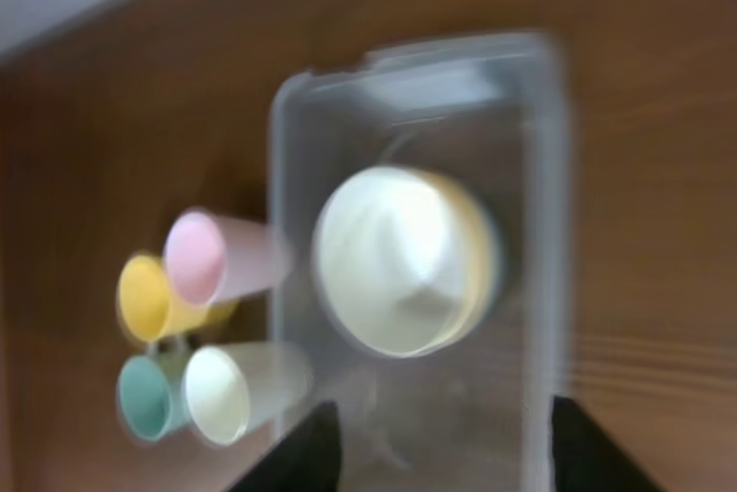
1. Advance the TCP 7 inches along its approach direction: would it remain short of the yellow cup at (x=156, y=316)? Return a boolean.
True
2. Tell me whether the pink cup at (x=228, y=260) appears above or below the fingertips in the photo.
Above
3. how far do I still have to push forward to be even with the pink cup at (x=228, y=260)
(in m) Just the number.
0.263
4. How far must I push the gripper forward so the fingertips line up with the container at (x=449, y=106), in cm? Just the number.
28.9
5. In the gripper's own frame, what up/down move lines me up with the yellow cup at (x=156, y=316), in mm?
down: 170
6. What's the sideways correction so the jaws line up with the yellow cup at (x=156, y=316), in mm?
left: 264
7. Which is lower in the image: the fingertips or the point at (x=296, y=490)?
The point at (x=296, y=490)
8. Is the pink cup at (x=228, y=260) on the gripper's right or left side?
left
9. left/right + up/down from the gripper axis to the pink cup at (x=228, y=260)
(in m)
left: 0.164, down: 0.091
